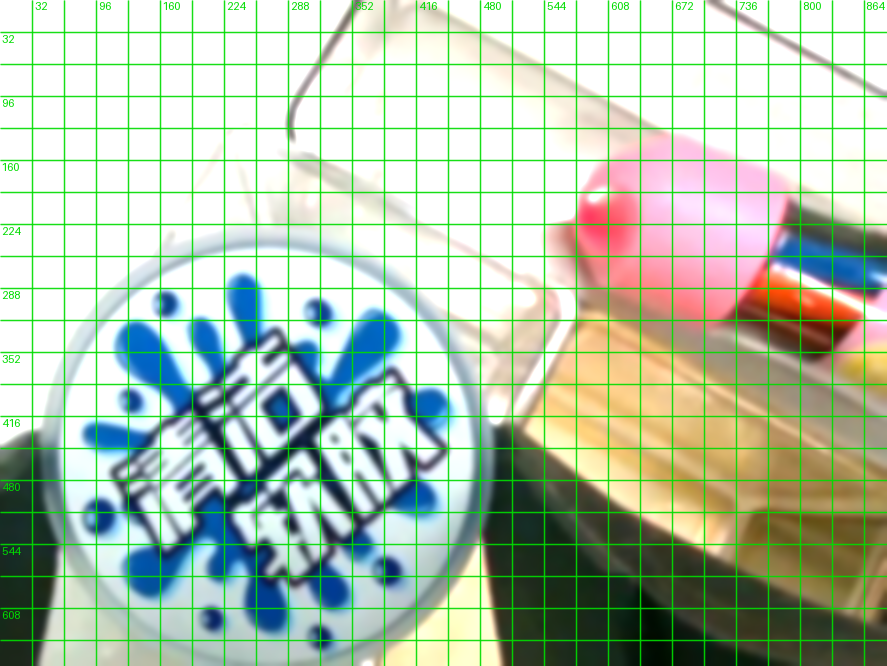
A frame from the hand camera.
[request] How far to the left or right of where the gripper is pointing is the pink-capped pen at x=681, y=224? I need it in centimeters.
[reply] right by 9.2 cm
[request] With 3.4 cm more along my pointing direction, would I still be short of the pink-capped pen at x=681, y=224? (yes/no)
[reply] yes
